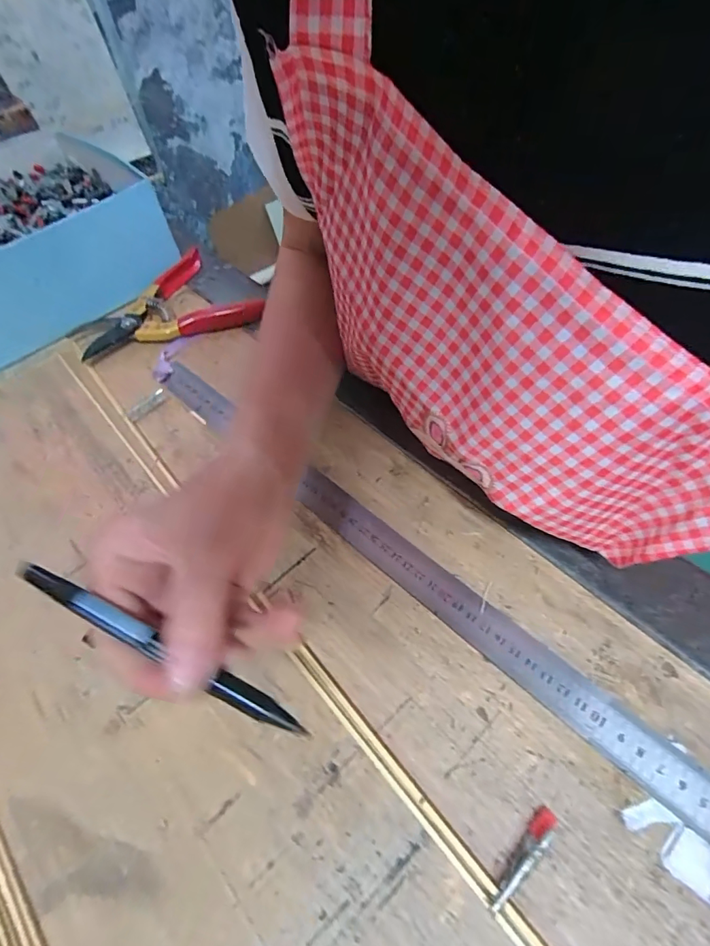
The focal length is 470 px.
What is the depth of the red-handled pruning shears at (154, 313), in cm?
47.8
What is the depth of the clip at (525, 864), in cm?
21.2
